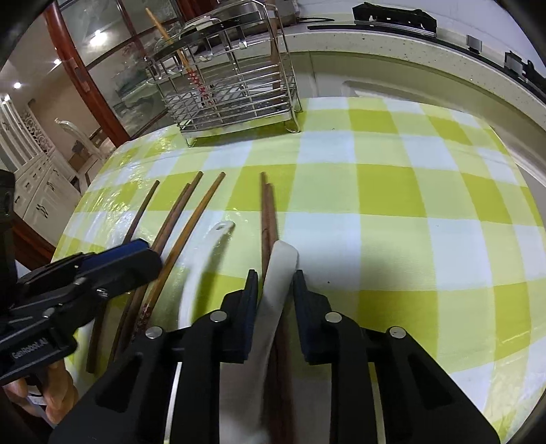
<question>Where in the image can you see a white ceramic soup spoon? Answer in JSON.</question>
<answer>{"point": [273, 290]}</answer>
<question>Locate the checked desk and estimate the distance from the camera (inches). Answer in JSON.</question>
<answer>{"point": [409, 222], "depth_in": 5}</answer>
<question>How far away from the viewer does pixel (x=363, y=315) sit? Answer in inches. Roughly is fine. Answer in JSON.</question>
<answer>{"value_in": 4}</answer>
